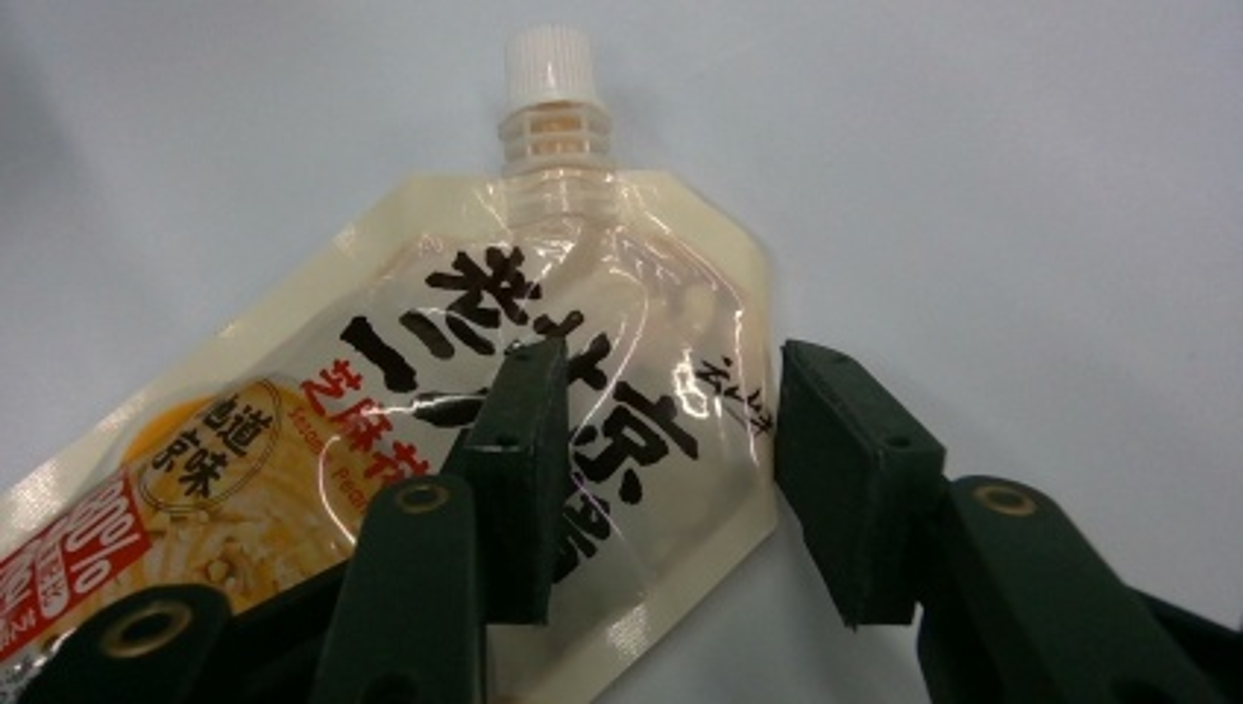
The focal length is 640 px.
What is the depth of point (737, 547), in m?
0.103
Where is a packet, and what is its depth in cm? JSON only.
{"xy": [227, 476], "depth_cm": 9.9}
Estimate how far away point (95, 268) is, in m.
0.134
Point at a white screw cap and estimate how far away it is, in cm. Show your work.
Position in the image: (549, 51)
Edge pixels: (507, 71), (589, 66)
Span in the image = √((589 - 507)² + (71 - 66)²) = 82 px
Actual span ≈ 1.5 cm
Depth = focal length × actual span / span in the image = 640 × 1.5 / 82 = 11.7 cm
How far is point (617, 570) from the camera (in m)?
0.098
